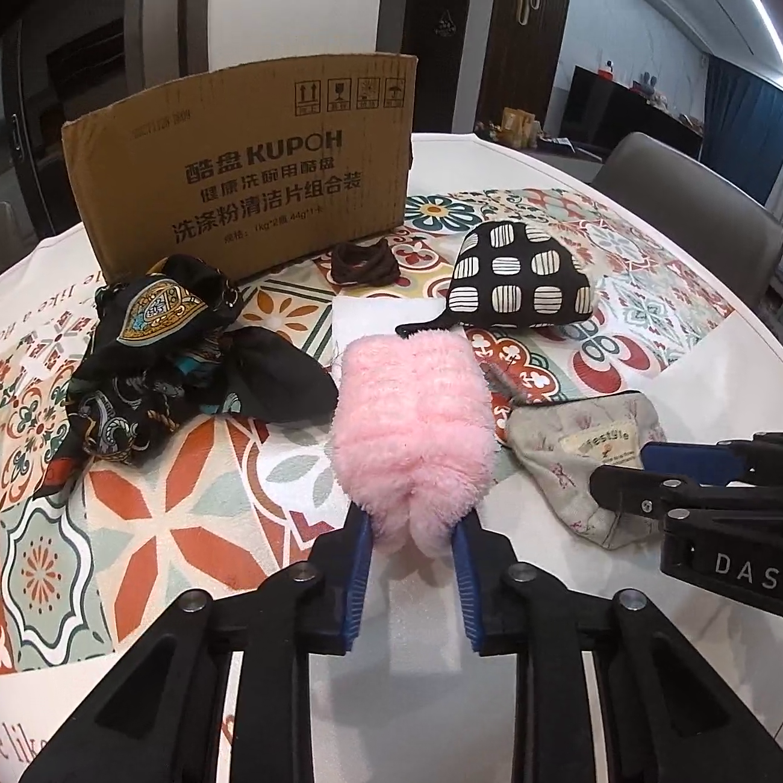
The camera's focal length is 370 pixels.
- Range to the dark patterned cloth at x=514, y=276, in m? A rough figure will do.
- The dark patterned cloth at x=514, y=276 sits about 0.20 metres away.
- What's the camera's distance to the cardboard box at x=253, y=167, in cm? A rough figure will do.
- Maybe 17 centimetres.
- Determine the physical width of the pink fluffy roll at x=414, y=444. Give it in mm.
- Best guess: 52 millimetres.
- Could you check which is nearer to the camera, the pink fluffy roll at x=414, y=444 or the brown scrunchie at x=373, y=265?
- That would be the pink fluffy roll.
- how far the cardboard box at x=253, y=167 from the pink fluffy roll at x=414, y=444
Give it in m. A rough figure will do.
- roughly 0.19 metres
